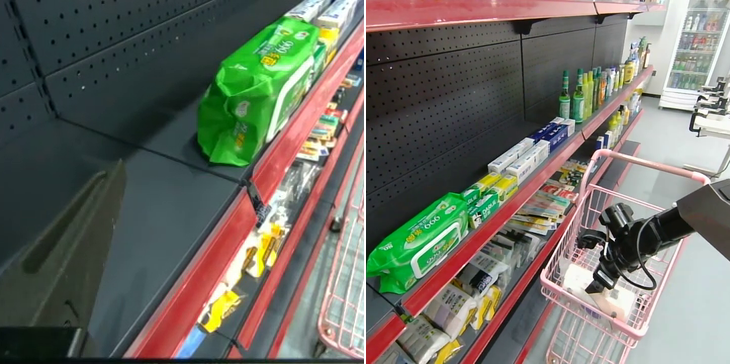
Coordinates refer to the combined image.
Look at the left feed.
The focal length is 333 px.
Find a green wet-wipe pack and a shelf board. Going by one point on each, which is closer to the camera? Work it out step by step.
Green wet-wipe pack: at (260, 86), depth ≈ 31.1 cm
Shelf board: at (139, 192), depth ≈ 36.1 cm
Compare the depths: 31.1 < 36.1
Closer to the camera: green wet-wipe pack
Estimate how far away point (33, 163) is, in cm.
41.4
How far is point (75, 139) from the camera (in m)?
0.446
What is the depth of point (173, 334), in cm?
26.9
